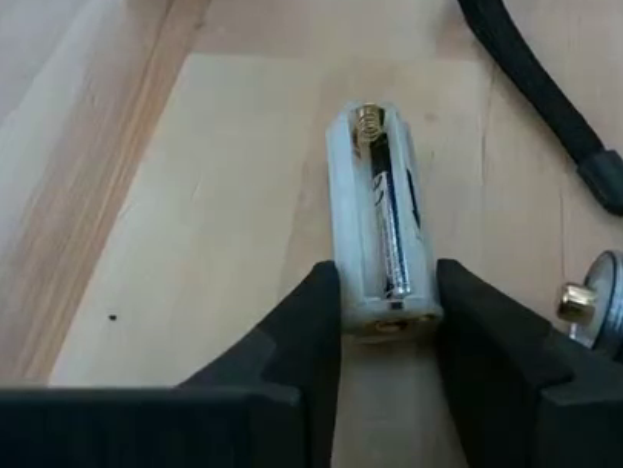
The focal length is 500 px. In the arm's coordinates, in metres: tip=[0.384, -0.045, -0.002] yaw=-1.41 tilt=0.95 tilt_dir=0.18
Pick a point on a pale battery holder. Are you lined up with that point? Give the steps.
Pale battery holder: at (384, 223)
Where the gripper would land if lowered vertically: (388, 285)
Offset right in the image: about -0.001 m
Offset up in the image: about 0.008 m
Image right, in the arm's axes = (cos(yaw), sin(yaw)) = (cos(-1.41), sin(-1.41)) = (0.160, -0.987)
Image up, in the arm's axes = (-sin(yaw), cos(yaw)) = (0.987, 0.160)
Move = offset right * image right + offset up * image up = -0.001 * (0.160, -0.987) + 0.008 * (0.987, 0.160) = (0.008, 0.002) m
Target = tip + move = (0.384, -0.045) + (0.008, 0.002) = (0.392, -0.043) m
Length of the move = sqrt(0.008^2 + 0.002^2) = 0.008 m
Lined up (within 0.02 m)? 0.008 < 0.02, so yes
